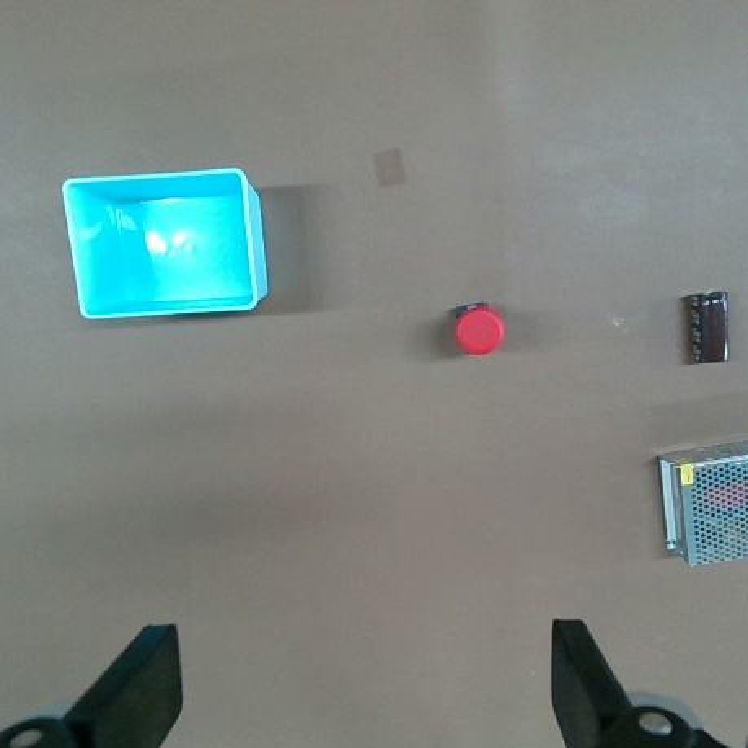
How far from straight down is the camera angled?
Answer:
9 degrees.
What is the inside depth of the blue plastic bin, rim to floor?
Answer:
7cm.
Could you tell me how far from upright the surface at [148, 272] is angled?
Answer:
85 degrees.
